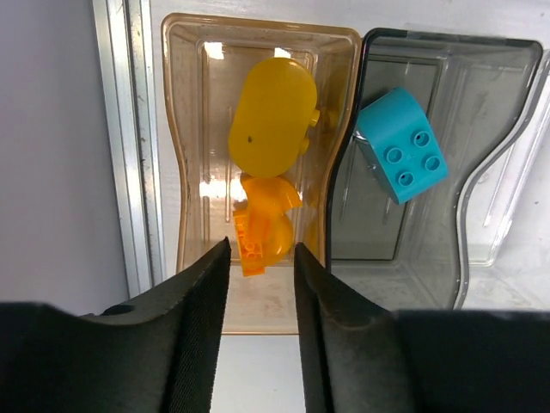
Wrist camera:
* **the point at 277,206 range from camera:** 8.3 in.
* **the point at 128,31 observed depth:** 7.8 in.
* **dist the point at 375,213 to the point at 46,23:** 8.7 in.
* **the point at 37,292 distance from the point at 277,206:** 5.4 in.
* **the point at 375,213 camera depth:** 9.5 in.
